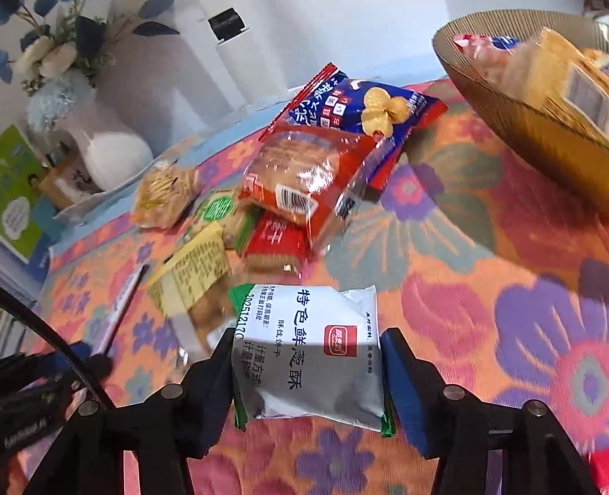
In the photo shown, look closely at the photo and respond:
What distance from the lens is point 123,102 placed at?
1.120ft

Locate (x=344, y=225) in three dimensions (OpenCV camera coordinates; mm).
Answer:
(22, -12, 162)

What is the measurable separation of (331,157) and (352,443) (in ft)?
0.441

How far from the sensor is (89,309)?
239 mm

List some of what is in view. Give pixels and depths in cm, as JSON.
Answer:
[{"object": "silver packet", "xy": [312, 351], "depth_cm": 10.2}]

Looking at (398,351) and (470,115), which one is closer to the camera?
(398,351)

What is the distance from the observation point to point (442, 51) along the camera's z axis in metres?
0.142

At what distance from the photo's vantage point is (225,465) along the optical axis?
0.109m

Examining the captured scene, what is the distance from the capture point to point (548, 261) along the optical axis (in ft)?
0.339

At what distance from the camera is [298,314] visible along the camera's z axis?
0.368 feet

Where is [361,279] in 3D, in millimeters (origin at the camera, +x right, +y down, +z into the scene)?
(29, 16, 147)

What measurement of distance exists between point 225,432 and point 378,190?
0.161 metres

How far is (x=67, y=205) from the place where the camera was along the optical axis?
1.189ft

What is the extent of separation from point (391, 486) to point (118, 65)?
496 mm

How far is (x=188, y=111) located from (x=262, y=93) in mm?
148

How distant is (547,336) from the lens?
0.086 metres

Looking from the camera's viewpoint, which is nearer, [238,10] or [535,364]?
[535,364]

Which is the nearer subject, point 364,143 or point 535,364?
point 535,364
